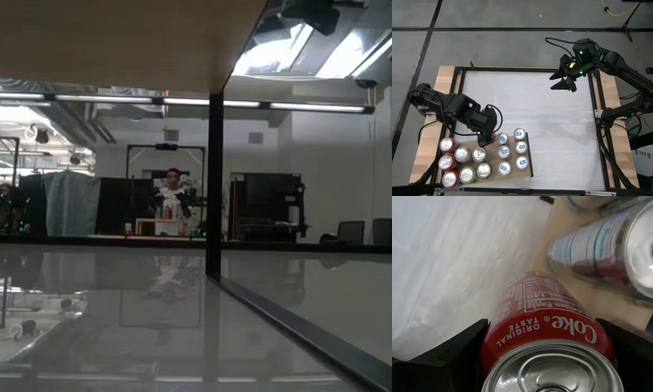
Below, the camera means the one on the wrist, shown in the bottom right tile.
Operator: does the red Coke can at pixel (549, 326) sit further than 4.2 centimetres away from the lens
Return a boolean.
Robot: True
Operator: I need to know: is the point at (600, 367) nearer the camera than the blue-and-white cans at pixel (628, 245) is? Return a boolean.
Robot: True
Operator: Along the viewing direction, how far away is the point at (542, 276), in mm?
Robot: Estimated at 131 millimetres.
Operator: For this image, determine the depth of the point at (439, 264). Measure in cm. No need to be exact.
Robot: Around 33 centimetres.
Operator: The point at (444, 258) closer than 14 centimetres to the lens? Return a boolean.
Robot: False
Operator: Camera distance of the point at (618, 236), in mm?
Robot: Looks like 92 millimetres.
